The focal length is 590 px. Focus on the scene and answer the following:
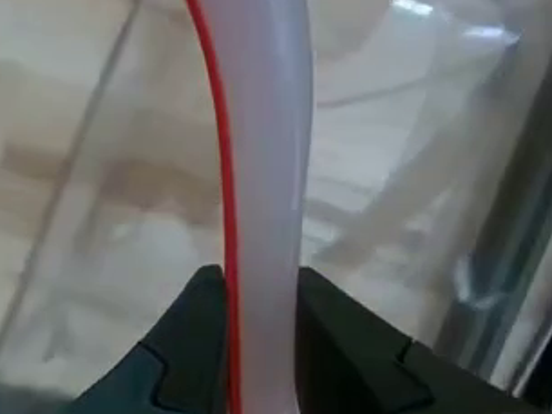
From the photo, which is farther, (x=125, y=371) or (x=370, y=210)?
(x=370, y=210)

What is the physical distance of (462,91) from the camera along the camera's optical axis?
27.1 cm

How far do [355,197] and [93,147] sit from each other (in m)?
0.120

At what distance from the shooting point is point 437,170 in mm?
279

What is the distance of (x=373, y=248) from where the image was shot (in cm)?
28.3

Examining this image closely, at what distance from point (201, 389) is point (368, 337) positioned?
26mm

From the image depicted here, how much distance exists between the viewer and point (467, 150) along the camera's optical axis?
0.279 metres

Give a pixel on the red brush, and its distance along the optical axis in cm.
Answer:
(243,114), 8.8 cm

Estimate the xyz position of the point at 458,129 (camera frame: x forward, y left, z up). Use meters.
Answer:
(0.276, -0.082, 0.035)

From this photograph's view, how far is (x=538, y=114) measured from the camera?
281mm

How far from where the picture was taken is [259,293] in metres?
0.093

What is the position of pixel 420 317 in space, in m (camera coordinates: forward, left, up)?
(0.295, -0.069, -0.053)

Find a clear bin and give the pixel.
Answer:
[487, 149]

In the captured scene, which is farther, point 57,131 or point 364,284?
point 364,284

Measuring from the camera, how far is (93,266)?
10.26 inches

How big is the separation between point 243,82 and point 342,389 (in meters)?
0.045

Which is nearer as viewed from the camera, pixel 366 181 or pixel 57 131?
pixel 57 131

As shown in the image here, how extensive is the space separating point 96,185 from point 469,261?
17.9 cm

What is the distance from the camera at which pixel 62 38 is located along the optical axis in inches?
9.27
